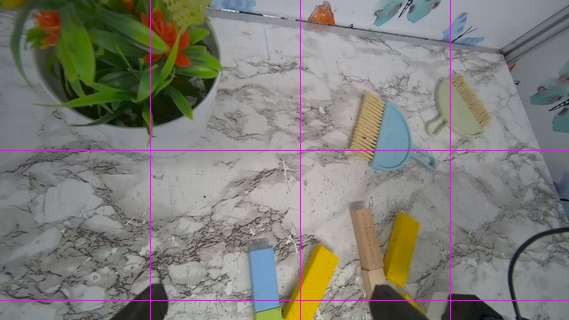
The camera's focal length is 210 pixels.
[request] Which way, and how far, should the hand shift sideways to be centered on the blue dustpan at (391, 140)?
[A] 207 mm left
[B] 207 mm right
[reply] B
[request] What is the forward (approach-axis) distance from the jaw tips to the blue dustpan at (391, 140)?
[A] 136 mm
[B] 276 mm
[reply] B
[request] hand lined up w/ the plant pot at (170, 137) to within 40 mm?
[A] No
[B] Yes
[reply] A
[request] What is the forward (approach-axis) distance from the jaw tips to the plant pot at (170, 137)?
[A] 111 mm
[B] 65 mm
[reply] A
